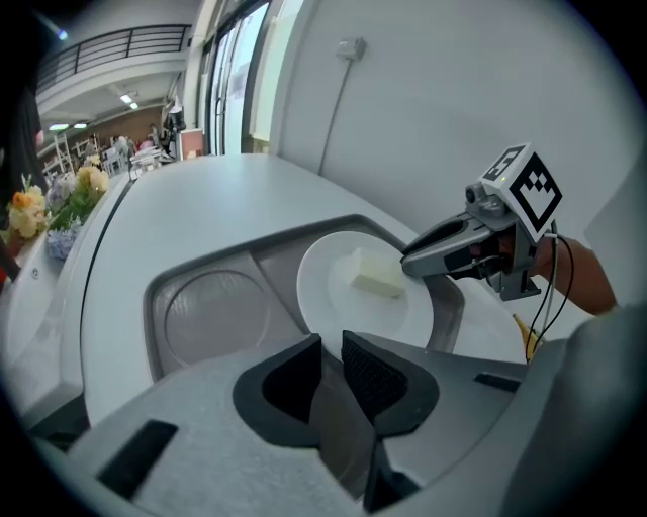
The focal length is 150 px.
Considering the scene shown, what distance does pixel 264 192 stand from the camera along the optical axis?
324mm

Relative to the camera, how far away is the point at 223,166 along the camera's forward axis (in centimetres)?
43.6

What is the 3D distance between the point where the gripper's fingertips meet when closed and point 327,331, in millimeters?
18

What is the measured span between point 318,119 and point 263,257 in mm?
662

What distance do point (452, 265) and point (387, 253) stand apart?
7.6 centimetres

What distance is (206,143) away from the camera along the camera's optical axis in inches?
80.60

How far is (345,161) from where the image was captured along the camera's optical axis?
52.6cm

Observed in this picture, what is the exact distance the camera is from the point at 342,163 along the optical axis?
537 millimetres

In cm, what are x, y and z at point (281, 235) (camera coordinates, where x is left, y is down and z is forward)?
(5.5, -2.8, 18.5)

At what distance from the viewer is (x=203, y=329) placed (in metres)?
0.098

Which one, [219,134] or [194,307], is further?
[219,134]

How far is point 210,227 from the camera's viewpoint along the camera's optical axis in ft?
0.668

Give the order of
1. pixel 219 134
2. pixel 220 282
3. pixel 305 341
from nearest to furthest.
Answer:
pixel 305 341 < pixel 220 282 < pixel 219 134

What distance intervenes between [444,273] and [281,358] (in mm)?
178

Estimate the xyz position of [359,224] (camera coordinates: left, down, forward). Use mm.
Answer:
(-61, -61, 268)

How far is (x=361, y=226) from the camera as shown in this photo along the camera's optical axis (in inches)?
10.47

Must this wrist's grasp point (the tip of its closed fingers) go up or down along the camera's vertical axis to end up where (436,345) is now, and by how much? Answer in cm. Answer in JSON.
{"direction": "down", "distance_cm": 5.2}

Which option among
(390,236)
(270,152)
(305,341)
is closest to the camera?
(305,341)

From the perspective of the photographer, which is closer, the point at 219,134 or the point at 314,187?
the point at 314,187

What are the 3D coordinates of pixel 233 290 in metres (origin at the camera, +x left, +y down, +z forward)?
(0.087, 0.030, 0.129)

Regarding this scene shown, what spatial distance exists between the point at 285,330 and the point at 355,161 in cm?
58.7

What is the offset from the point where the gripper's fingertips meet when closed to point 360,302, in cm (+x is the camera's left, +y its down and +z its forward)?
(-2.7, -0.9, 3.7)

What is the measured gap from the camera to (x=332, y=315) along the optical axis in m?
0.133

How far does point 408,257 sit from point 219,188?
0.414 m

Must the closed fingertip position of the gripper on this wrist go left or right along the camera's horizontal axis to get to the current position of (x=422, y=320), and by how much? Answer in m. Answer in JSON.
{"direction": "right", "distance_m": 0.097}

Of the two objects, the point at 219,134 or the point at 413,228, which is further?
the point at 219,134

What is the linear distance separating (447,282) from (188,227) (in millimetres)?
414
